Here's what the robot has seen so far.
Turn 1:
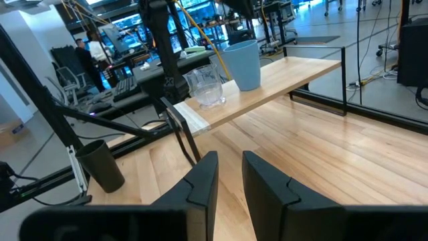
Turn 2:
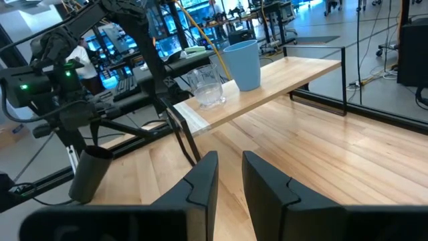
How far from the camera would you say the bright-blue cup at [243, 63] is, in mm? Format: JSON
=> {"answer_mm": 486}
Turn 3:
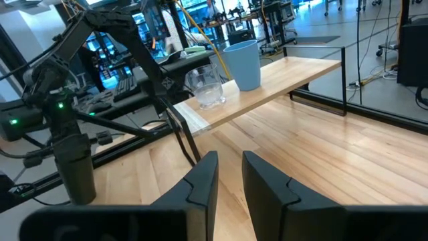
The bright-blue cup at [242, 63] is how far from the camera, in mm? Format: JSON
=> {"answer_mm": 487}
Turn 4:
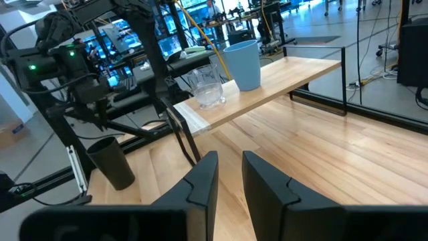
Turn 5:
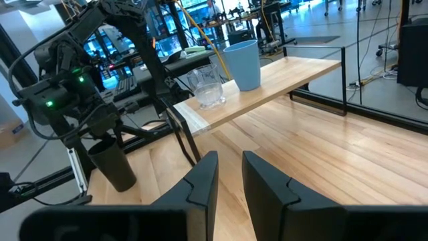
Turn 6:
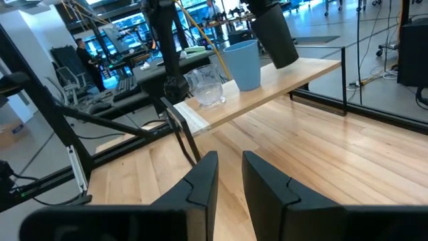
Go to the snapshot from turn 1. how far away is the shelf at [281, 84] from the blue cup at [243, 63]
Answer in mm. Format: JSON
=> {"answer_mm": 99}
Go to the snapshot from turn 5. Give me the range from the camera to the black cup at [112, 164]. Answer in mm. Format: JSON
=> {"answer_mm": 548}
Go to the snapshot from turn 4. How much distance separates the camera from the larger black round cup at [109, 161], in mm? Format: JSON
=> {"answer_mm": 552}
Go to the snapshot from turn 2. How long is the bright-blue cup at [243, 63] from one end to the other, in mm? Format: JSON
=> {"answer_mm": 115}
